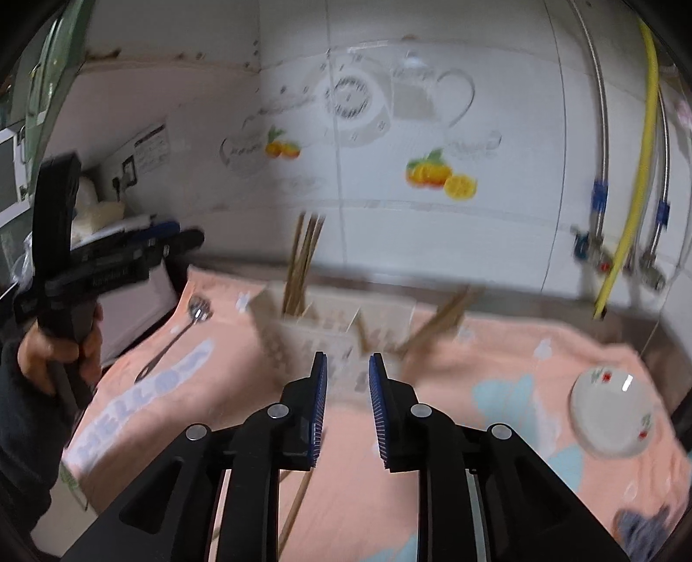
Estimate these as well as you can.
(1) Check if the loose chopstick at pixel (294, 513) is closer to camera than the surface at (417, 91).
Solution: Yes.
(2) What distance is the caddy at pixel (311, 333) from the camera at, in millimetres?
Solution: Depth: 279 millimetres.
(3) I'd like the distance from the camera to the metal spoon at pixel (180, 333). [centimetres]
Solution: 49.3 centimetres or so.
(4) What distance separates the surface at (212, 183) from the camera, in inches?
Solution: Approximately 18.3 inches.
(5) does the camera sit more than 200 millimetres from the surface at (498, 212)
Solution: Yes.
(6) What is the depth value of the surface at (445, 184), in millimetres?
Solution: 333 millimetres.
